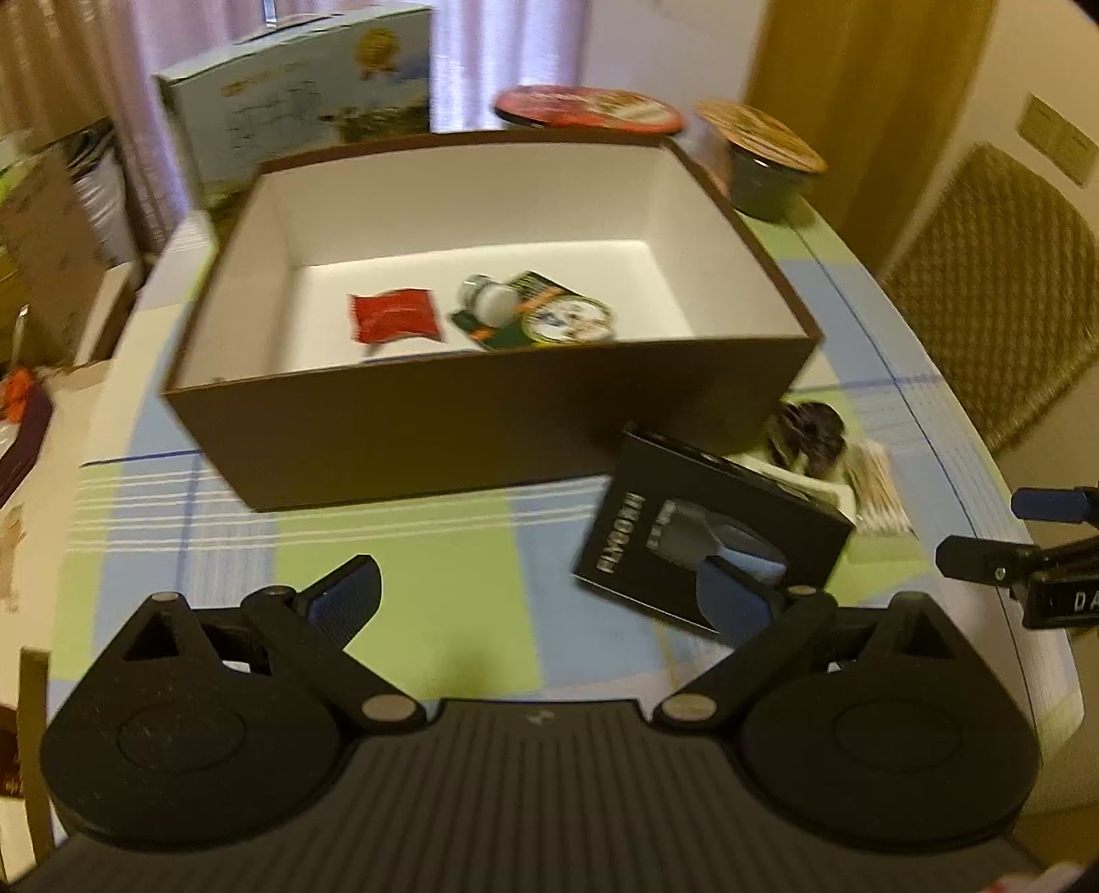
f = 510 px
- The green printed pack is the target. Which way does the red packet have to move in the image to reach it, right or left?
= right
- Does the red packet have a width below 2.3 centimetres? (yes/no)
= no
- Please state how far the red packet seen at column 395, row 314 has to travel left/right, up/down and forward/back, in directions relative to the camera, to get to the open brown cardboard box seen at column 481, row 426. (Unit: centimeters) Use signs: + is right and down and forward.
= [7.7, 8.5, -10.2]
